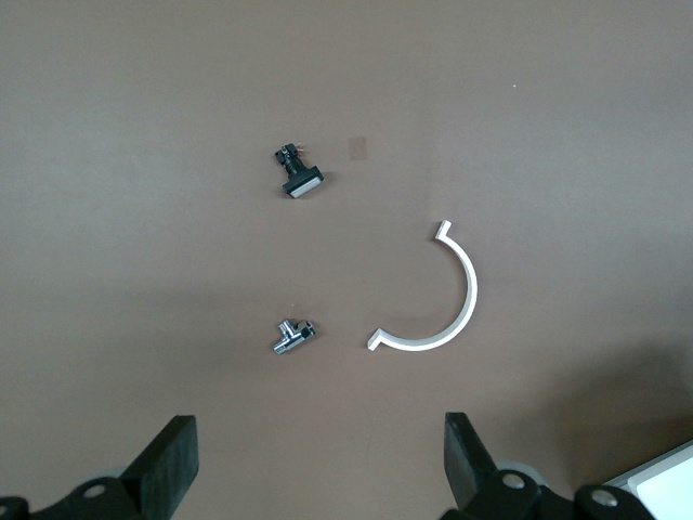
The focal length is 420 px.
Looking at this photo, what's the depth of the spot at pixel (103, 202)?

0.566 m

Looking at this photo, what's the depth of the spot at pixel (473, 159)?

0.545 m

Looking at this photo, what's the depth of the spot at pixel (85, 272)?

0.576 m

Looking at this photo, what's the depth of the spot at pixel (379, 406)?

0.580 m

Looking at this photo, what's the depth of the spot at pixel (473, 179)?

0.547 m

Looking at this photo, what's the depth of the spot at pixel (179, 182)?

0.560 m

